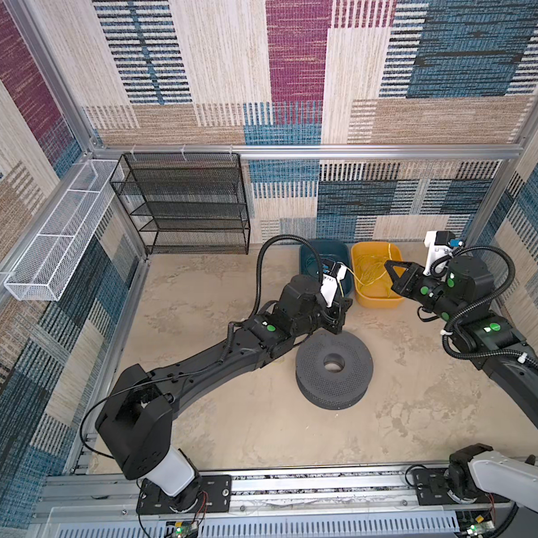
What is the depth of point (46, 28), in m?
0.75
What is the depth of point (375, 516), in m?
0.71
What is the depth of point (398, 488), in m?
0.76
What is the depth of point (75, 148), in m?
0.91
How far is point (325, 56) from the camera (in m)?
0.80
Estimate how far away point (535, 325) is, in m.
0.95
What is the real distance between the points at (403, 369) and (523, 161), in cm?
70.0
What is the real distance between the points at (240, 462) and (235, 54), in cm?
94.8
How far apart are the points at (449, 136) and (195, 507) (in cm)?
113.6
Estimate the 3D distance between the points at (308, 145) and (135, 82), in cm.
46.6
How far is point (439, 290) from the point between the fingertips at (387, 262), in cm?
14.5
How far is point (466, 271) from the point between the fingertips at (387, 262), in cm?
21.3
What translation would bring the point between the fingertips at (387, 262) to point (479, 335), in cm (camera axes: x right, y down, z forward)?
8.3, 12.3, -21.8
